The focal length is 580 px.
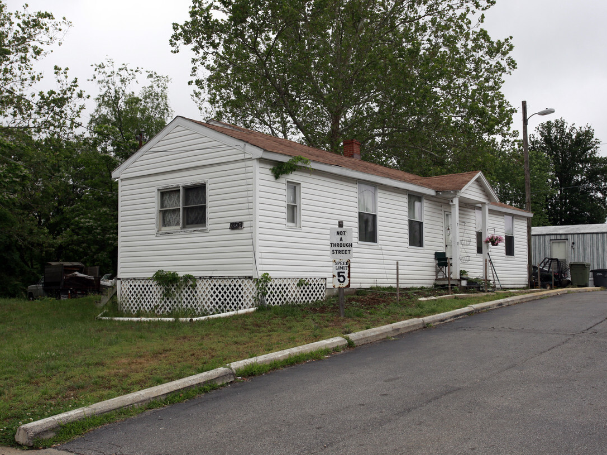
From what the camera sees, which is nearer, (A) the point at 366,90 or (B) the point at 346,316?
(B) the point at 346,316

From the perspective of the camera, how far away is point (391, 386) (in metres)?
6.68

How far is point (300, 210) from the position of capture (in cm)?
1439

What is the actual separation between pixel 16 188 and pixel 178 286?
47.5ft

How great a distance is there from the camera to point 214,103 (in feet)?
104

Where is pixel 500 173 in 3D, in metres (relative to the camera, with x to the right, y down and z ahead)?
(17.53, -4.82, 51.18)

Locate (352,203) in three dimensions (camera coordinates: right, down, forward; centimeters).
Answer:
(135, -66, 1603)

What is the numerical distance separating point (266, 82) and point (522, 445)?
27.8m

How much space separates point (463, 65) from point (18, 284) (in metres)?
26.5

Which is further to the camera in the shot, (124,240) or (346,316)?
(124,240)

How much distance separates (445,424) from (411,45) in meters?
25.6

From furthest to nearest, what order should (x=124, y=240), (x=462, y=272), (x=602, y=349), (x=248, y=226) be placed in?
(x=462, y=272) > (x=124, y=240) > (x=248, y=226) > (x=602, y=349)

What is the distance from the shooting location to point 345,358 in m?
8.60

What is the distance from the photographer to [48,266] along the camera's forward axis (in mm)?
29058

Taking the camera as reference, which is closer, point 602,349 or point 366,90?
point 602,349

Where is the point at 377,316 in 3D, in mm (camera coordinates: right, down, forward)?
(1541, 1841, 12008)

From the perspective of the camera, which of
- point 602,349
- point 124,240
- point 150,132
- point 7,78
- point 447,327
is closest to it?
point 602,349

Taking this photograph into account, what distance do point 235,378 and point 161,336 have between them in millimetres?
3220

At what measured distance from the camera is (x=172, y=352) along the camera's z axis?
8.76m

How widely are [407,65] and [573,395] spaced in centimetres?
2446

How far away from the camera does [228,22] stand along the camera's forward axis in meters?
29.6

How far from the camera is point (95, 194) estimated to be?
104 ft

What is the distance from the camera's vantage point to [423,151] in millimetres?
29400
